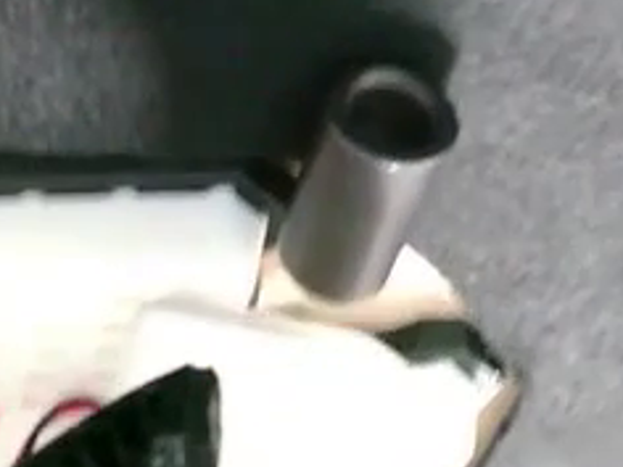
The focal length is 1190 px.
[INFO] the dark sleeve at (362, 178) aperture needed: 16 mm.
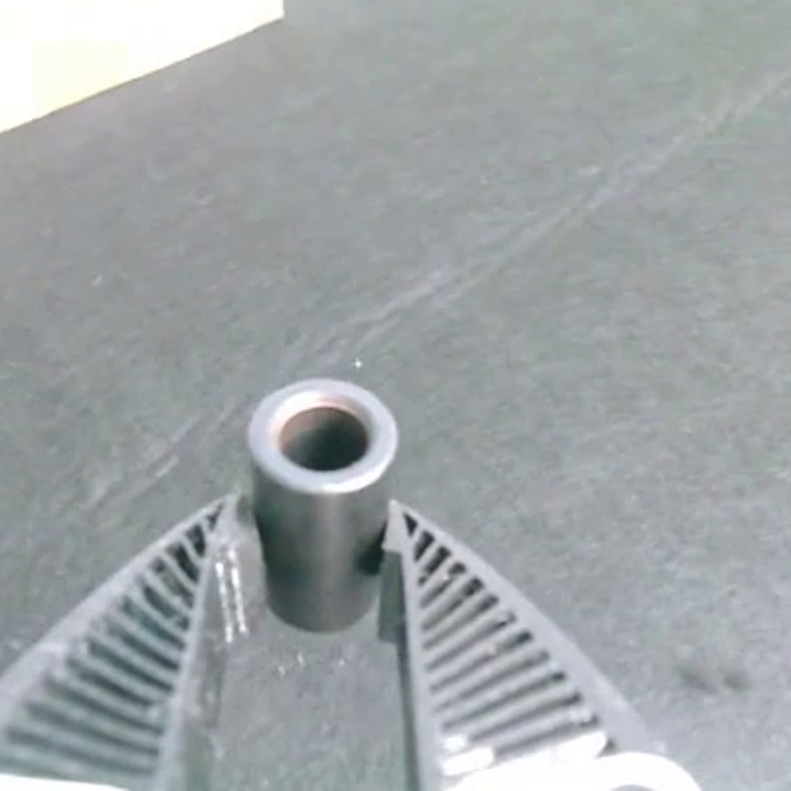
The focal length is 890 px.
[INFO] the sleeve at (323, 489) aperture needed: 18 mm.
